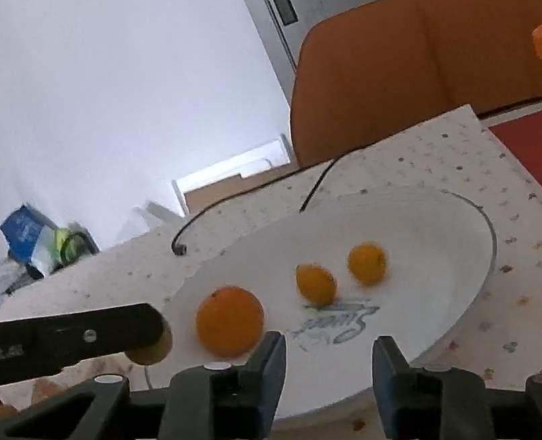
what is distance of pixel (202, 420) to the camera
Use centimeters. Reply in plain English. Relative to the camera, pixel (202, 420) sits at a depth of 7.6cm.
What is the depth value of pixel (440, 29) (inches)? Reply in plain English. The camera sees pixel (440, 29) at a depth of 26.6in.
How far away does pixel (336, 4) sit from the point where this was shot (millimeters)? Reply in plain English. In this image, the depth of pixel (336, 4) is roughly 1525mm.
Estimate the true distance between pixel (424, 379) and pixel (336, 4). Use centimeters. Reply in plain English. In the real scene, pixel (424, 379) and pixel (336, 4) are separated by 161.7cm, point to point.
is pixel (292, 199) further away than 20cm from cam yes
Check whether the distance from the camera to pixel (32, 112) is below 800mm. no
